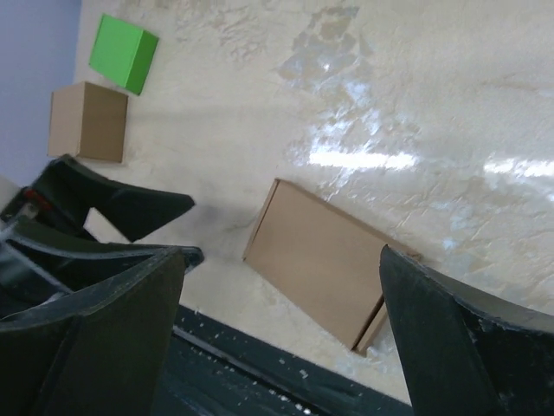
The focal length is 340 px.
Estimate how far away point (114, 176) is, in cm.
51.4
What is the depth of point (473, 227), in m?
0.232
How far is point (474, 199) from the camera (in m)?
0.232
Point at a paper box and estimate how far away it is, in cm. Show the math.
Location: (124, 48)
Opposite edges: (112, 80), (132, 24)
Size in the image = √((132 − 112)² + (80 − 24)²) = 59 px
Physical size ≈ 8.0 cm
Distance from the camera = focal length × physical size ÷ size in the image = 340 × 8.0 ÷ 59 = 46.1 cm
